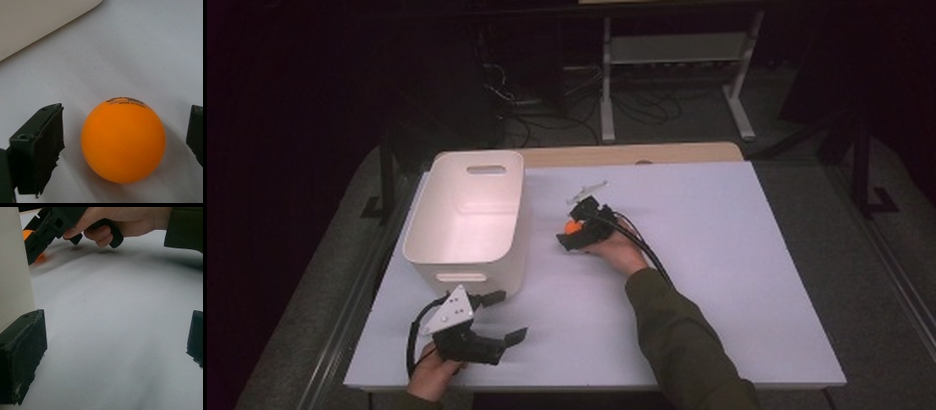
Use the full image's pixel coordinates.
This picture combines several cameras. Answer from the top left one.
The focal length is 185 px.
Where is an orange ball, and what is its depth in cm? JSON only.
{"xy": [123, 140], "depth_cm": 7.6}
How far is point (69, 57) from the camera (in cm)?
14.2
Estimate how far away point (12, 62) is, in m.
0.14
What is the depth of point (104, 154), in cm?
7.9
